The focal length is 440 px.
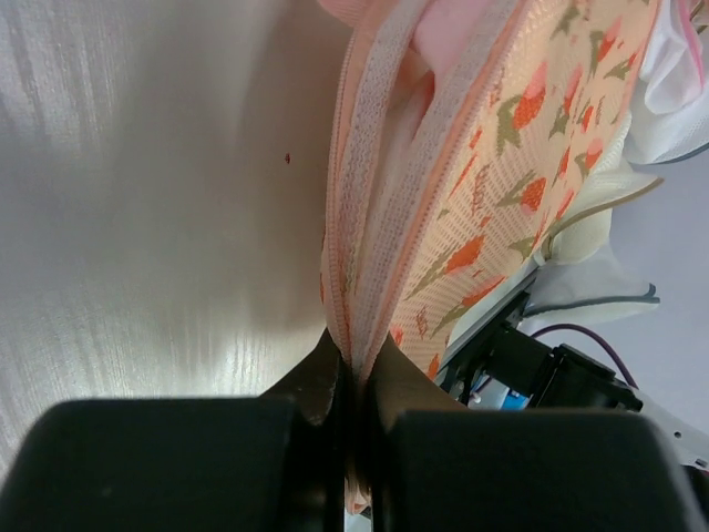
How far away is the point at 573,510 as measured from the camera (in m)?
0.030

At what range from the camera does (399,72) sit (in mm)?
105

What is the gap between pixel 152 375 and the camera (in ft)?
0.456

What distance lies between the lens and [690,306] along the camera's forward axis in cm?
60.5

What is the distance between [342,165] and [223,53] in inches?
1.71

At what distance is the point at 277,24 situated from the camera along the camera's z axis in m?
0.119

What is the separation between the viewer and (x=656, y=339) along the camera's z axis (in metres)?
0.643

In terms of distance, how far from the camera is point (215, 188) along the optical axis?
0.127 metres

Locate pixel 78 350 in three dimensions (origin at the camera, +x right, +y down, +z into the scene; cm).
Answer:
(-7.5, 2.2, 11.5)

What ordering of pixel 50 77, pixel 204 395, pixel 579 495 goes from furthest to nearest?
pixel 204 395 → pixel 50 77 → pixel 579 495

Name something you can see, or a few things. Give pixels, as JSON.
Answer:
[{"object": "bag", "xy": [487, 188]}]

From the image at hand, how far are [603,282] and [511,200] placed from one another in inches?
15.52

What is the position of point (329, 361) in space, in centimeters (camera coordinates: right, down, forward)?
(-0.7, 2.2, 10.1)

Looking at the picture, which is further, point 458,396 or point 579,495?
point 458,396

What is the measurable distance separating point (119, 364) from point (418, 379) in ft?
0.300

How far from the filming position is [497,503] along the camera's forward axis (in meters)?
0.030

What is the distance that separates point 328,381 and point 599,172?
17.57 inches
